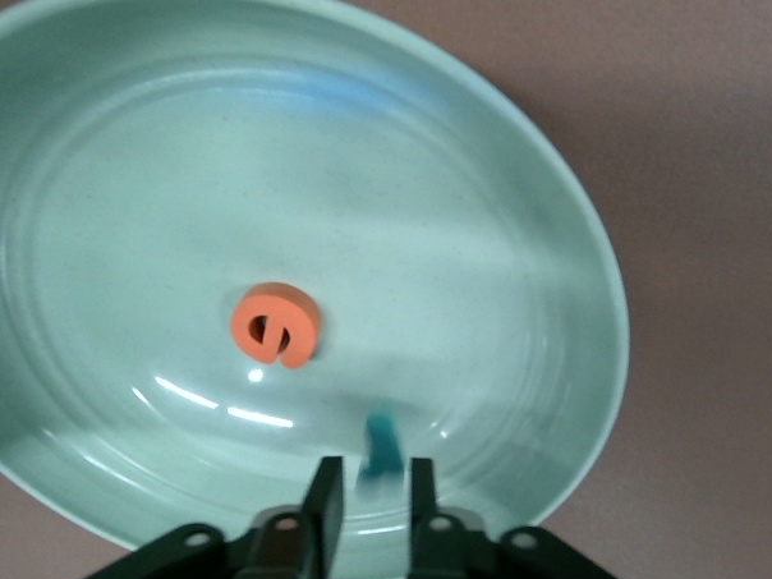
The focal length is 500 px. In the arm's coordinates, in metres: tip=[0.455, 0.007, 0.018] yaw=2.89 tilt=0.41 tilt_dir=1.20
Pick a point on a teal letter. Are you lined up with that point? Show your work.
Teal letter: pixel (381, 447)
Going straight down, the gripper lands at: (383, 453)
Gap right in the picture ≈ -0.001 m
Gap up in the picture ≈ 0.002 m
Picture right, in the arm's axes = (cos(yaw), sin(yaw)) = (cos(2.89), sin(2.89)) = (-0.969, 0.249)
Picture up, in the arm's axes = (-sin(yaw), cos(yaw)) = (-0.249, -0.969)
Move = gap right × picture right + gap up × picture up = -0.001 × (-0.969, 0.249) + 0.002 × (-0.249, -0.969) = (0.000, -0.002) m
Target = tip + move = (0.455, 0.007) + (0.000, -0.002) = (0.455, 0.005) m
Length of the move = √(0.000² + (-0.002)²) = 0.002 m
Lined up (within 0.02 m)? 0.002 < 0.02, so yes
